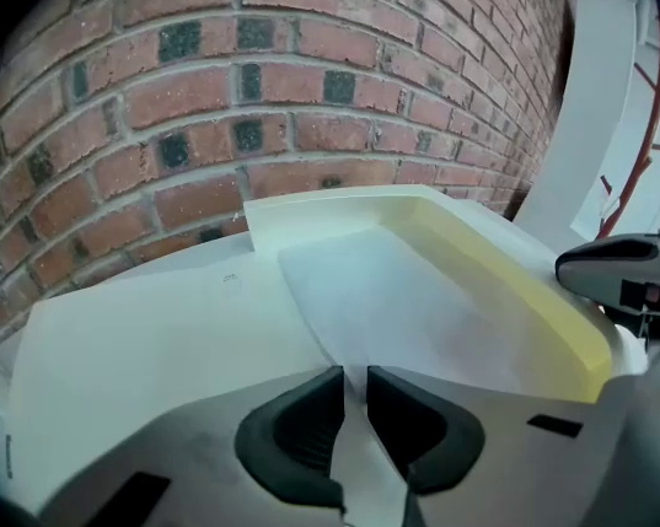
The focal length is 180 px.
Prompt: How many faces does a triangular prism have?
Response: Five

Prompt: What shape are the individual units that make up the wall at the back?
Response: Rectangular

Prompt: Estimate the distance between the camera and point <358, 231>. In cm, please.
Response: 21.4

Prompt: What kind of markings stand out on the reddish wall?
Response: Scattered dark patches

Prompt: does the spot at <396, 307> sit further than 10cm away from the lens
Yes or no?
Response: yes

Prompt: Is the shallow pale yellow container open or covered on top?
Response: Open

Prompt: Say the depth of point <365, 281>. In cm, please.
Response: 15.8

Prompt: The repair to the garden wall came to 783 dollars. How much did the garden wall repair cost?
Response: 783 dollars

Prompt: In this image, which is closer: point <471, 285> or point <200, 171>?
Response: point <471, 285>

